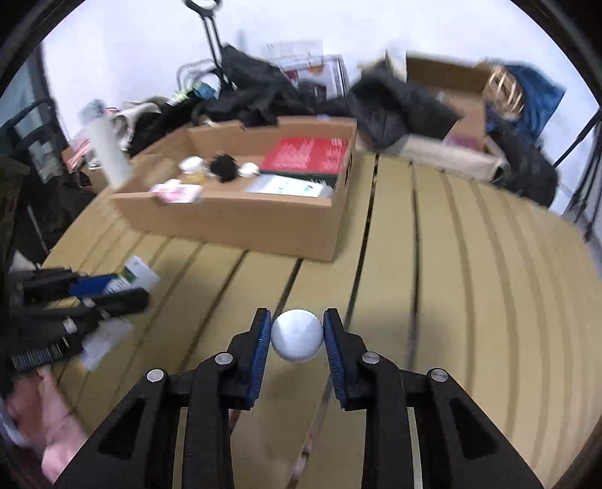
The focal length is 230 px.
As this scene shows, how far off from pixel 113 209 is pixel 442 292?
557mm

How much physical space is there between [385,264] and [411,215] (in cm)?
8.9

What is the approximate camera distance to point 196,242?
25.7 cm

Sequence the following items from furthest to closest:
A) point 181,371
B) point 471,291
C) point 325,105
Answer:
point 325,105, point 471,291, point 181,371

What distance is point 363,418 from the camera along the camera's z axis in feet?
0.413

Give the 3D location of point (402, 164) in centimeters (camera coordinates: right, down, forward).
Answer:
(17.0, -13.5, 34.5)

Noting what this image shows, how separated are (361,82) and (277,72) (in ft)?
1.397

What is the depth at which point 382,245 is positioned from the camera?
9.16 inches

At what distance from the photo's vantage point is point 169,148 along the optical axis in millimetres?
342

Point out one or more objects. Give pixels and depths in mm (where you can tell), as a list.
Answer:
- open cardboard box (233, 225): 217 mm
- bottle (139, 274): 133 mm
- small white round jar (297, 335): 110 mm
- pink packet (176, 193)

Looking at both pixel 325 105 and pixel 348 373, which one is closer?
pixel 348 373

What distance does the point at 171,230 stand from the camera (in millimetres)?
260

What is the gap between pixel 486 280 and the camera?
7.37 inches

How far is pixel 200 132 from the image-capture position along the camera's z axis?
0.371 metres

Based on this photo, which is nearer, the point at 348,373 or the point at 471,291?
the point at 348,373

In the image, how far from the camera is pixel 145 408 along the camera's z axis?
1.73 inches

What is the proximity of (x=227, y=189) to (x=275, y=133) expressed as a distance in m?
0.122

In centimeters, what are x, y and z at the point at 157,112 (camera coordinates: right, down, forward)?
(-48.9, -46.2, 59.0)
